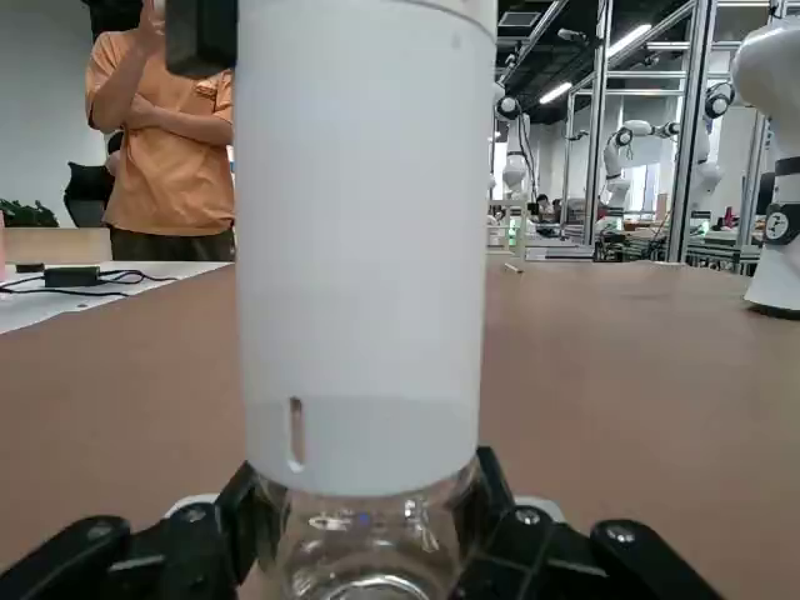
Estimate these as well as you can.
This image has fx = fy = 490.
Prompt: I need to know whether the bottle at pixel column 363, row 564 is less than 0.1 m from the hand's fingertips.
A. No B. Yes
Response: B. Yes

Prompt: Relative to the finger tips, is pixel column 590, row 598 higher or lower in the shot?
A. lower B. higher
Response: A. lower

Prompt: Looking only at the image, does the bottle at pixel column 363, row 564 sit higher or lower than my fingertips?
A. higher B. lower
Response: B. lower

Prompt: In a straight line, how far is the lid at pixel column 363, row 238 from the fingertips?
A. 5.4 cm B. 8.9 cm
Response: B. 8.9 cm

